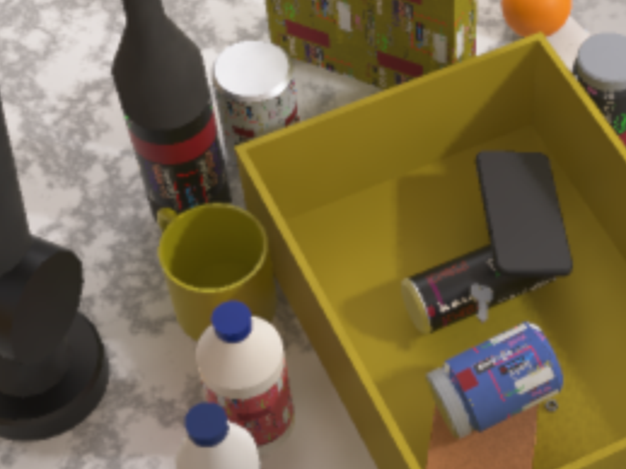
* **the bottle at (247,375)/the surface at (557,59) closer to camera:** the bottle at (247,375)
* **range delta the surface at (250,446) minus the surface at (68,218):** -0.31 metres
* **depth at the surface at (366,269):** 1.30 metres
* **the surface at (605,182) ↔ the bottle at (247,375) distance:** 0.38 metres
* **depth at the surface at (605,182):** 1.26 metres
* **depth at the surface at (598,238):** 1.30 metres
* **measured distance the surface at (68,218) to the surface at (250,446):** 0.40 metres
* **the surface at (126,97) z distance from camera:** 1.20 metres
